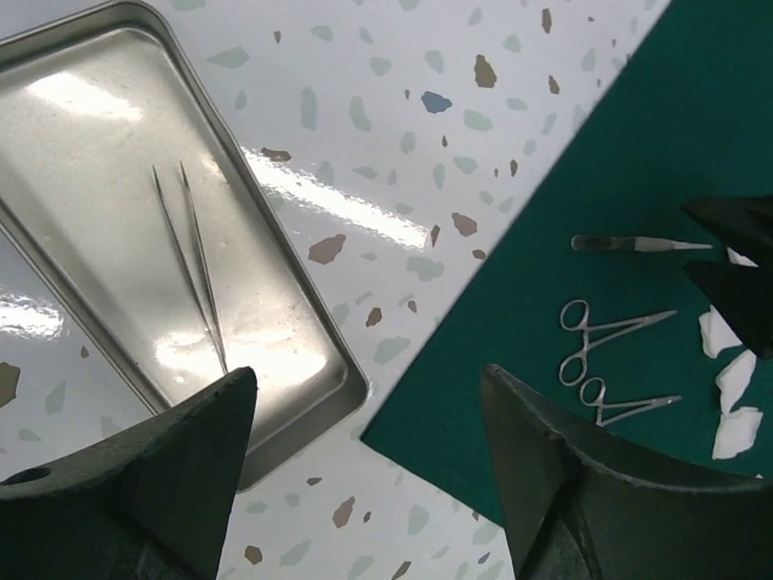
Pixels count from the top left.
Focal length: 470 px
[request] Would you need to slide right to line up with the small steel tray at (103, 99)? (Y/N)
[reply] N.
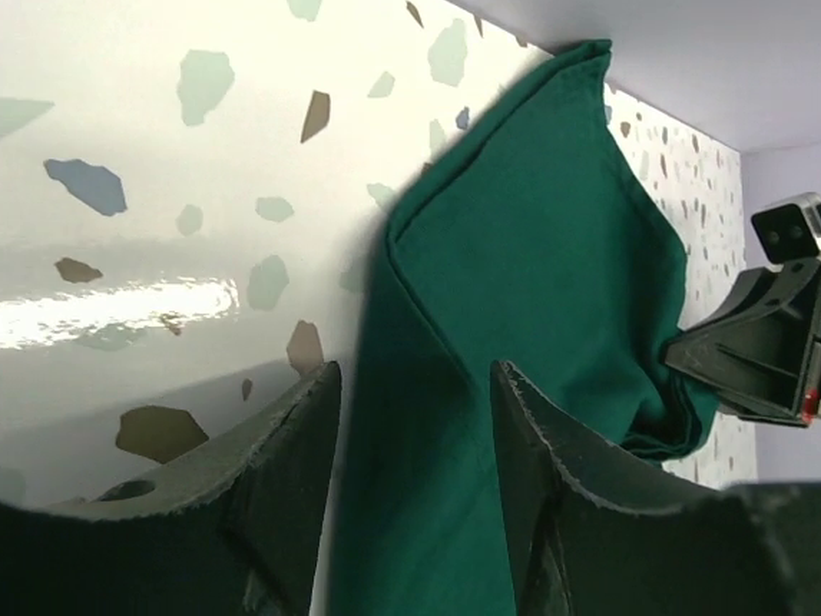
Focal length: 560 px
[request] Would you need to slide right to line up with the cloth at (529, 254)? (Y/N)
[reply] Y.
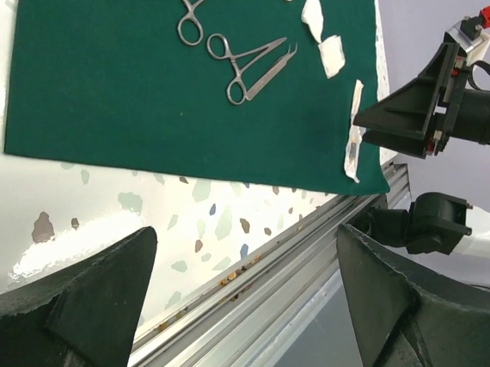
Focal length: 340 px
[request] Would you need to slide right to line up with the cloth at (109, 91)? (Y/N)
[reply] N.
